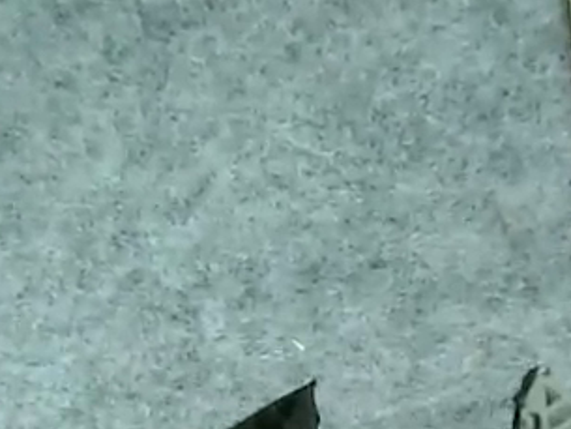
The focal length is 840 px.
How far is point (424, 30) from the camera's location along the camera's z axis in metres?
0.13

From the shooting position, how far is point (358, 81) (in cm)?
13.7

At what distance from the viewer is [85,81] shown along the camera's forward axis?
142 millimetres

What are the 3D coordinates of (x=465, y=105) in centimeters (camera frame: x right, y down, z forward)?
(2.9, -1.8, 13.7)

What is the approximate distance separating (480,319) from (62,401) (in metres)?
0.08

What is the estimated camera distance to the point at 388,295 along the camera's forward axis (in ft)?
0.48

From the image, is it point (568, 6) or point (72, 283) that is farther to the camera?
point (72, 283)

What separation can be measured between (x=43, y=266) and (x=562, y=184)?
9.0cm

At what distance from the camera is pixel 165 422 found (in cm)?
16.0

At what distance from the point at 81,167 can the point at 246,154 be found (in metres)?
0.03

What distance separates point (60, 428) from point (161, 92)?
6.8cm

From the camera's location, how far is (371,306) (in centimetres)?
14.8

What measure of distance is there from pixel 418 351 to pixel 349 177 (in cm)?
3.5

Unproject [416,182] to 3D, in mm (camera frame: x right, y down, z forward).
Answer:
(22, -5, 141)

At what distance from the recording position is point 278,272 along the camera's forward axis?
148 millimetres

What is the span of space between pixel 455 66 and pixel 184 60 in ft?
0.14

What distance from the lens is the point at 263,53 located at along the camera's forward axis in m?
0.14

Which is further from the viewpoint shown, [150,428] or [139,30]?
[150,428]

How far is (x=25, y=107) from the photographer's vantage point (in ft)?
0.47

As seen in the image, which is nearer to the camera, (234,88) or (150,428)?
(234,88)

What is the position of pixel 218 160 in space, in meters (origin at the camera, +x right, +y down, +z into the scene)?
(-0.011, -0.009, 0.143)
